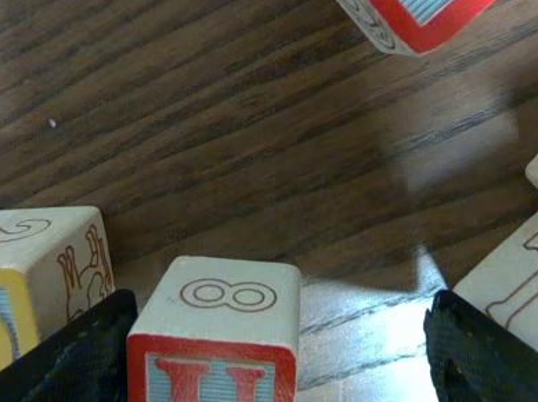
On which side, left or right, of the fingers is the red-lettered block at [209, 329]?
left
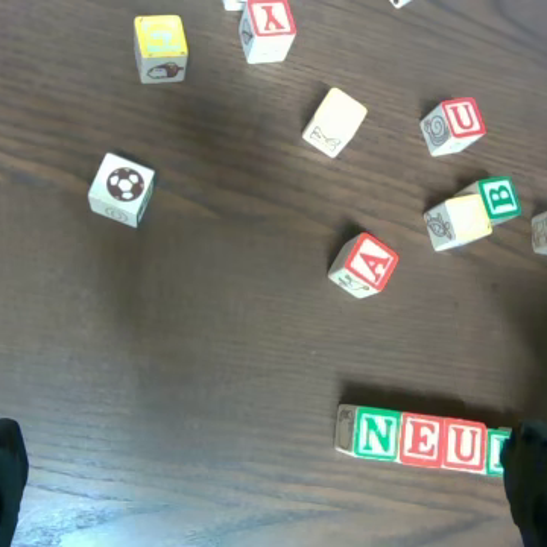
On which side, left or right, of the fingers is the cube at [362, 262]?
right
